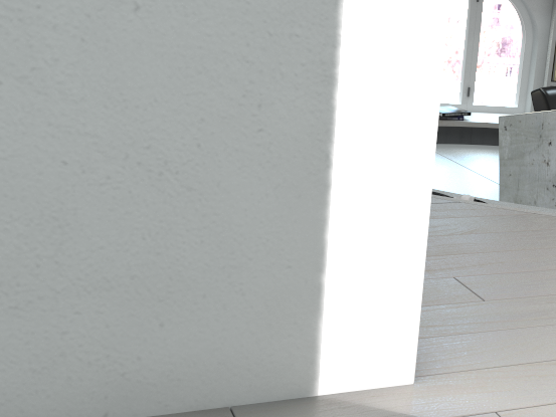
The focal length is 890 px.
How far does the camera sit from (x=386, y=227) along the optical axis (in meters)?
1.30

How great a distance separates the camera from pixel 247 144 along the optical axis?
1.20 metres

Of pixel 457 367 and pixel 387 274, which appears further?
pixel 457 367

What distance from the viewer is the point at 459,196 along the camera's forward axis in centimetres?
297

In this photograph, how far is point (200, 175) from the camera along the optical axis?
47.0 inches

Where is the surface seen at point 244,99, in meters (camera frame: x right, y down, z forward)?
(-0.04, -0.14, 1.18)

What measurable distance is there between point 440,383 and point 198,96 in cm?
60

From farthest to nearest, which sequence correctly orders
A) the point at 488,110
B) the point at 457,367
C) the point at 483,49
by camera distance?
the point at 483,49, the point at 488,110, the point at 457,367

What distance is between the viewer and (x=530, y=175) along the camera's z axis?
4.51m

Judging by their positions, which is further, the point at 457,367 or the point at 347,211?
the point at 457,367

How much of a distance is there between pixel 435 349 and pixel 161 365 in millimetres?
502

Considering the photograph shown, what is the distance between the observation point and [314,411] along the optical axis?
4.27ft

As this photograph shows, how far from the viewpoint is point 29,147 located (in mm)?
1122

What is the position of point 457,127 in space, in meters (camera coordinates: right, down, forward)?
(1.34, -0.60, 6.52)

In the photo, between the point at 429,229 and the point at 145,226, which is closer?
the point at 145,226

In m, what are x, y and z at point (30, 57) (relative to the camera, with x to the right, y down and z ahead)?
(-0.30, -0.18, 1.09)

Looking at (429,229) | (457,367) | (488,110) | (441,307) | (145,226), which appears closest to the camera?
(145,226)

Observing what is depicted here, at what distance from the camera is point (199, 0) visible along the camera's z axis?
1128 mm

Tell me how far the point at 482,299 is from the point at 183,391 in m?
0.71

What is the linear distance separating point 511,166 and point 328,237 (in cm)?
359

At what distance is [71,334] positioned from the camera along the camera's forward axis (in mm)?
1207

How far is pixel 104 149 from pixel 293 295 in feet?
1.13

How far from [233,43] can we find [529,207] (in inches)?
83.3
